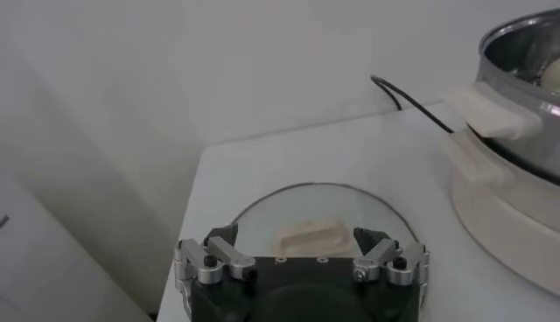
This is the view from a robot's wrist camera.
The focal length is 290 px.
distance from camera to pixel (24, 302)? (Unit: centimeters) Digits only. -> 48.1
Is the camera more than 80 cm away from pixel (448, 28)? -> nope
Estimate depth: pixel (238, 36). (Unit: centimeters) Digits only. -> 51.4
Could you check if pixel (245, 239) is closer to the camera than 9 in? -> nope
